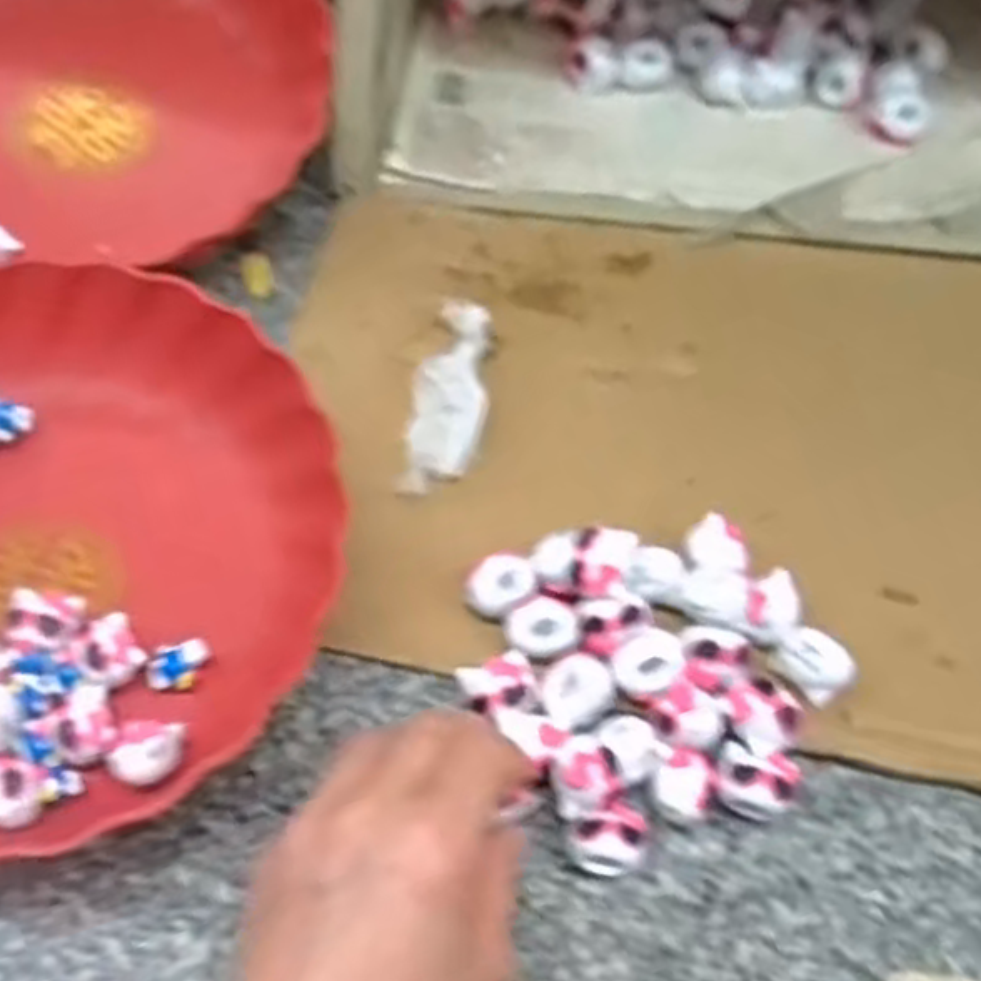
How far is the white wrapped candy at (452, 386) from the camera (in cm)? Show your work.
Endpoints: (461, 300), (427, 492)
Physical size: about 8.0 cm
Size in the image = sqrt((461 - 427)^2 + (492 - 300)^2) = 195 px
Focal length: about 1200 px
Depth = focal length * physical size / size in the image = 1200 * 8.0 / 195 = 49.2 cm
